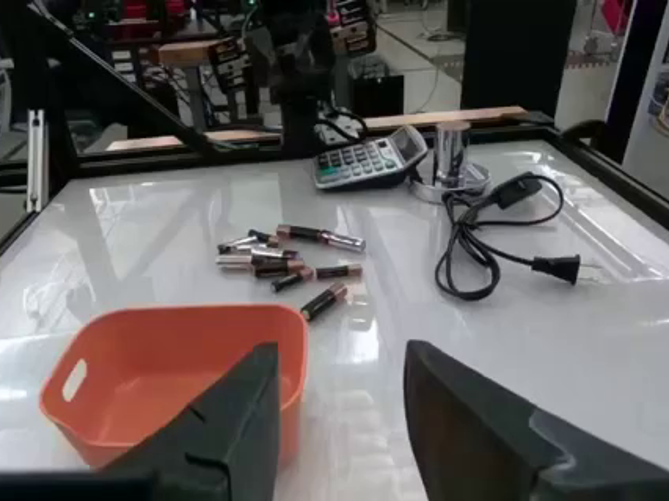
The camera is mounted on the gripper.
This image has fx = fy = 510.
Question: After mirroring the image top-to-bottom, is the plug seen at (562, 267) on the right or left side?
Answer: right

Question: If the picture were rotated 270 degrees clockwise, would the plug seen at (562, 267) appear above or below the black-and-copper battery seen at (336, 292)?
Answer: above

